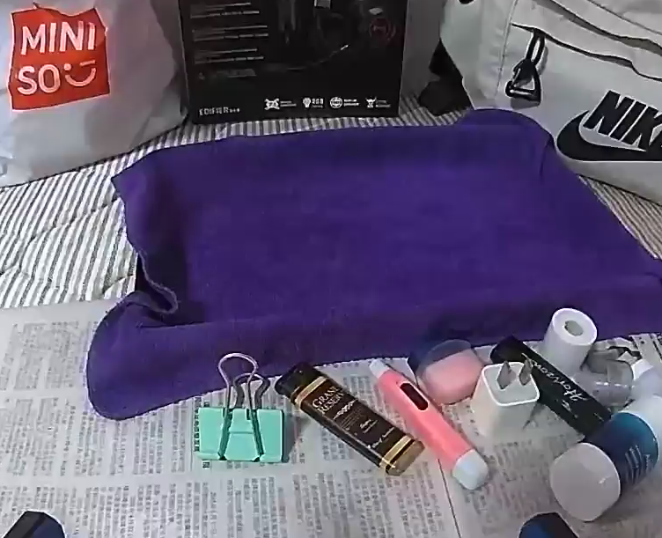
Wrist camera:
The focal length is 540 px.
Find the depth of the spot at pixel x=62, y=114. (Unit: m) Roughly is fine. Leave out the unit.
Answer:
0.41
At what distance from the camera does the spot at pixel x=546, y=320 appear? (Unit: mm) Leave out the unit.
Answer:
304
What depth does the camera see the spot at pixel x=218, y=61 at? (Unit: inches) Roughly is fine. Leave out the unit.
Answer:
19
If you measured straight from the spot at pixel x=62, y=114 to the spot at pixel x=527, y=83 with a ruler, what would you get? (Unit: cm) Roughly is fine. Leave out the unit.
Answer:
40
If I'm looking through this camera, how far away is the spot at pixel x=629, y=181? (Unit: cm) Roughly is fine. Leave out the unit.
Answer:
45
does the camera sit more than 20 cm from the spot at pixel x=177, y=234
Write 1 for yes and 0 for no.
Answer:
1
